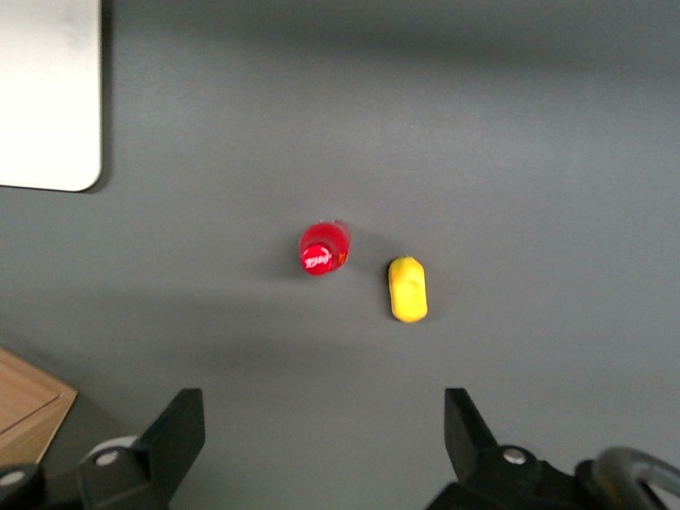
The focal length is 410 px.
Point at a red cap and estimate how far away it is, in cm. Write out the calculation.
Pixel: (317, 257)
Opposite edges: (316, 243), (316, 275)
Span in pixels = 275 − 243 = 32 px
True span ≈ 2.7 cm
Depth = focal length × true span ÷ span in pixels = 410 × 2.7 ÷ 32 = 34.6 cm
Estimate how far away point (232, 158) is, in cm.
51.3
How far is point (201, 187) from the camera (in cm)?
51.9
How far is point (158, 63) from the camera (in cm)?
49.7
